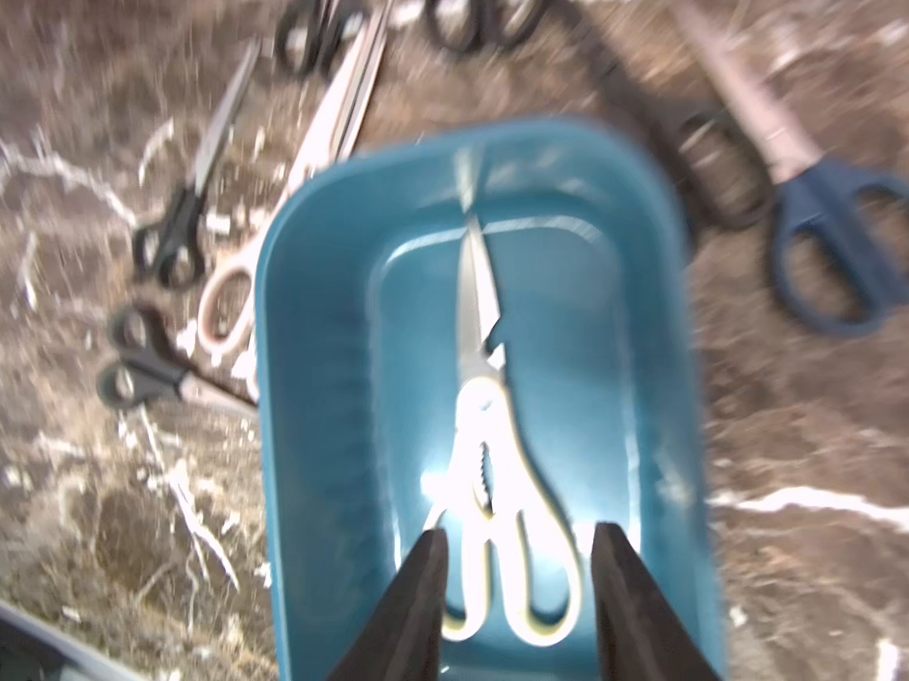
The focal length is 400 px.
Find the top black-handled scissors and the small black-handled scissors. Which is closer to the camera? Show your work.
Top black-handled scissors: pixel (486, 30), depth ≈ 20.7 cm
Small black-handled scissors: pixel (144, 377), depth ≈ 24.7 cm
Compare the depths: 20.7 < 24.7
Answer: top black-handled scissors
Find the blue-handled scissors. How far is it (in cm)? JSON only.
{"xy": [819, 186], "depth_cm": 17.4}
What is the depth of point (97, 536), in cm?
26.3
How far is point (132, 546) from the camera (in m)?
0.257
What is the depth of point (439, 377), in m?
0.218
